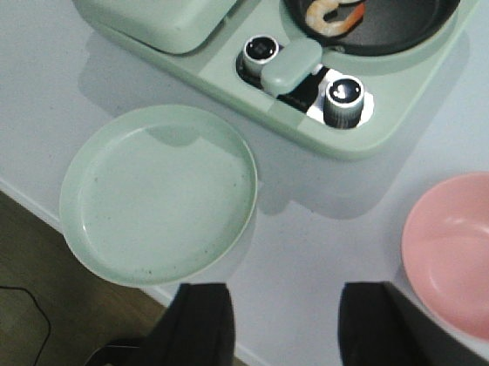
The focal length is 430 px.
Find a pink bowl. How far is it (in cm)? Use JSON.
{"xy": [479, 248], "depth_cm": 36.8}
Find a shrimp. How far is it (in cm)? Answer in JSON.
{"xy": [312, 16], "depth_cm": 40.2}
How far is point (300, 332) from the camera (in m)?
0.366
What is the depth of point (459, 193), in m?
0.352
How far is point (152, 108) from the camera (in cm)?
43.2
